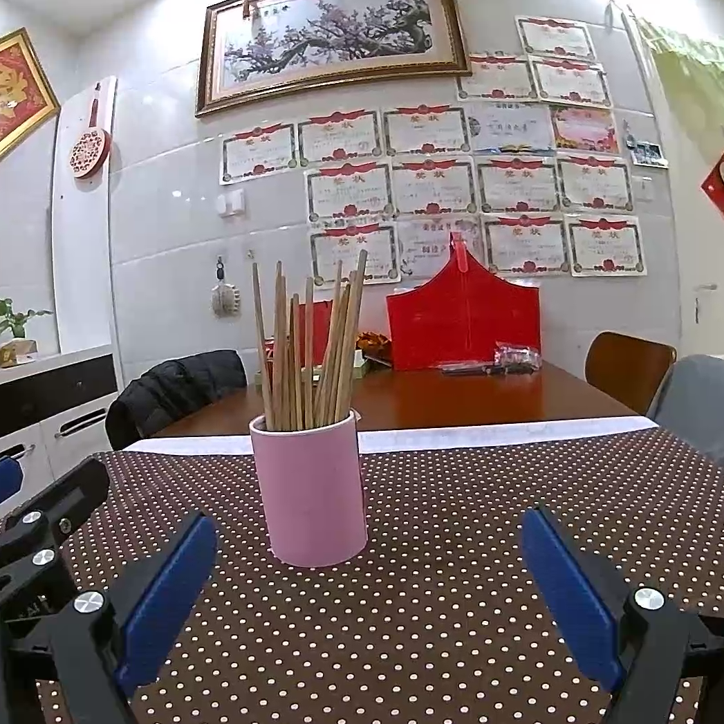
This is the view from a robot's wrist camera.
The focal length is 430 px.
width of the pink cup in cm?
7.5 cm
depth from camera for the dotted brown cloth
Answer in cm.
17.0 cm
Say how far the pink cup @ (x=311, y=484) is from the dotted brown cloth @ (x=400, y=706). Answer in cm.
15.9 cm
